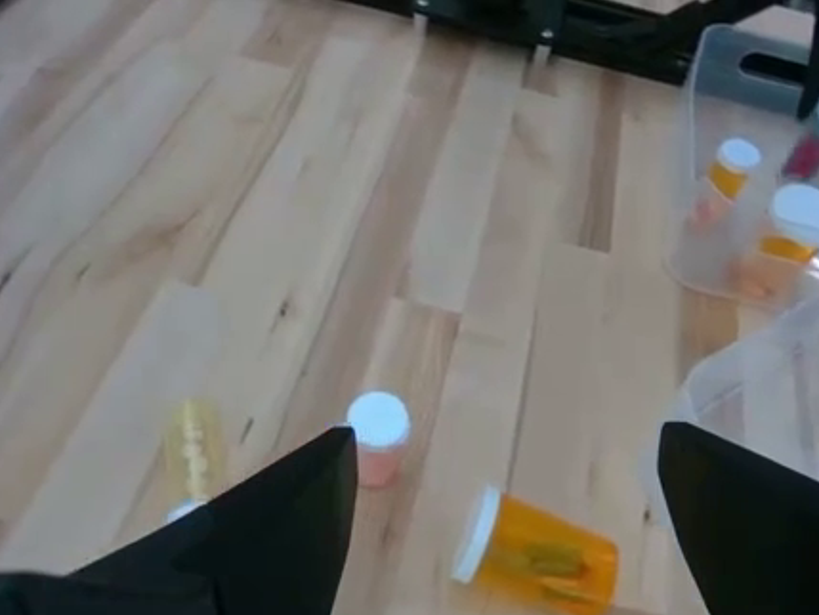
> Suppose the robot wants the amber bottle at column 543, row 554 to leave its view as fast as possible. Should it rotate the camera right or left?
Left
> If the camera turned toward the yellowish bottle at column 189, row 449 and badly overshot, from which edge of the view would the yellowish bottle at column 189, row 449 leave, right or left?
Right
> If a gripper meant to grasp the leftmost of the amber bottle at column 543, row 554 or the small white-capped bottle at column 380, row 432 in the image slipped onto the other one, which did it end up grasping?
The amber bottle
